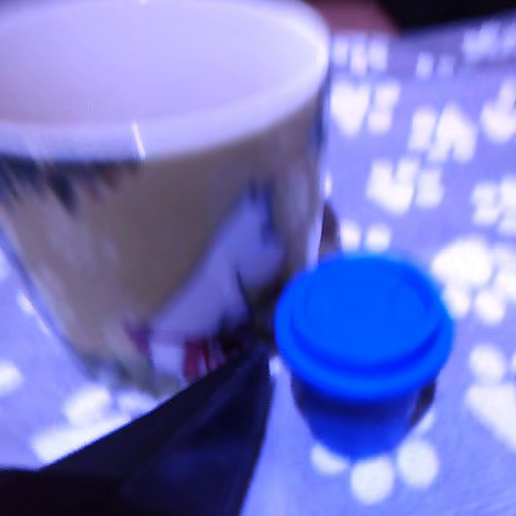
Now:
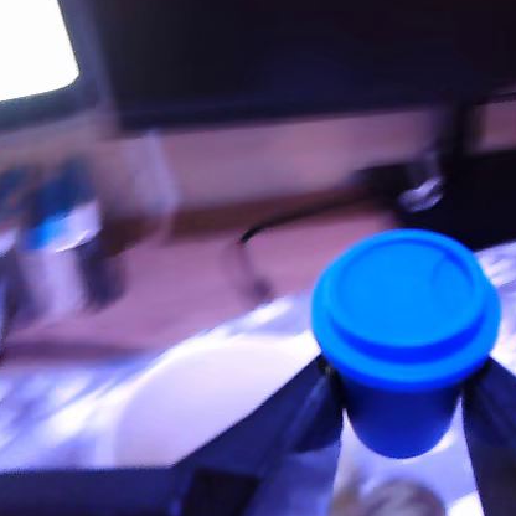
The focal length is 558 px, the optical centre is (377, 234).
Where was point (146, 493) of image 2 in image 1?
on the gripper
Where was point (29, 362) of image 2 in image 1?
out of view
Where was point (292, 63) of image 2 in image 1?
out of view
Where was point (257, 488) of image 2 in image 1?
on the gripper
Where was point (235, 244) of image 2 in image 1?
hidden
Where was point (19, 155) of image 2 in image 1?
out of view
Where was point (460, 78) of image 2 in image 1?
out of view
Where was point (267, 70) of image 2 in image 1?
out of view
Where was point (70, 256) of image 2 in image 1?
out of view
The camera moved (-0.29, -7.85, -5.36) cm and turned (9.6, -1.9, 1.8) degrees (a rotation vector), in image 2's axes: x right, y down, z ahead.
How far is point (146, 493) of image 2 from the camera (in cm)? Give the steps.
In image 1: it moves with the camera, so can't triangulate
Depth by eye ~ 5.5 cm
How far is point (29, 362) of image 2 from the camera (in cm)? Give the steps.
In image 1: out of view, so can't triangulate
Depth by eye ~ 31.7 cm
